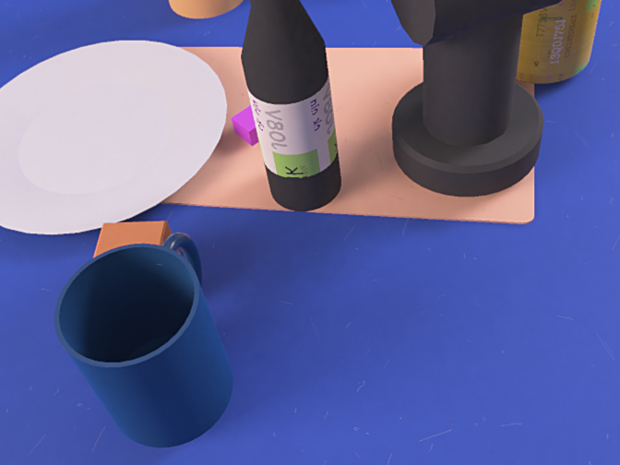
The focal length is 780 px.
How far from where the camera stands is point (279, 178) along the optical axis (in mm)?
613

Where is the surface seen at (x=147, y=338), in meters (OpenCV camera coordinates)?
(-0.119, 0.077, 0.566)

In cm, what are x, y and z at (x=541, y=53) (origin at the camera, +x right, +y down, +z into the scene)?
(19.3, -15.0, 66.7)

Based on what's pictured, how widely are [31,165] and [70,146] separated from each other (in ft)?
0.128

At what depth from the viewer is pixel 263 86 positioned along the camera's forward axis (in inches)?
21.21

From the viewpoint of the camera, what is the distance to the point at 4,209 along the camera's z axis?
2.159ft

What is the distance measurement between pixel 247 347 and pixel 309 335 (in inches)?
1.78

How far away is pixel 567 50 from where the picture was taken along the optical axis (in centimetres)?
66.5

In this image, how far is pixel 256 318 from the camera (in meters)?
0.577

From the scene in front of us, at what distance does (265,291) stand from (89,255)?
156 mm

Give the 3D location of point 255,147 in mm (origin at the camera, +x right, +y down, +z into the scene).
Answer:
(-48, -75, 690)

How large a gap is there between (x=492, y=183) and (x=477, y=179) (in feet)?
0.045

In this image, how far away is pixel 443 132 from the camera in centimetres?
61.1

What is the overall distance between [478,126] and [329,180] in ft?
0.393

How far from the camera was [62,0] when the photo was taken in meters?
0.883

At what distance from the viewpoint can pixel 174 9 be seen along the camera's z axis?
0.838 m

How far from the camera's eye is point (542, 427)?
50.2 centimetres
